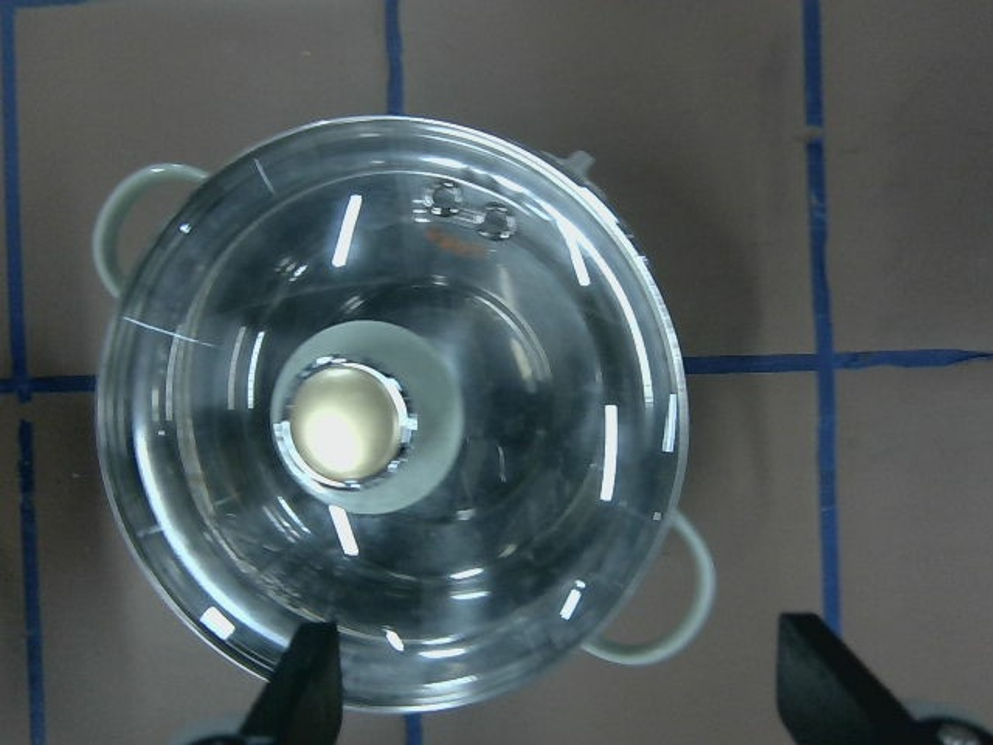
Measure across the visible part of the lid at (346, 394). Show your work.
Actual size ≈ 23.9 cm
Edges: (117, 313), (670, 509)
Size in pixels = √((670 - 117)² + (509 - 313)²) = 587 px
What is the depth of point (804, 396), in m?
0.41
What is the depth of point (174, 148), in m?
0.44
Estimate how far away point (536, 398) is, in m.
0.36
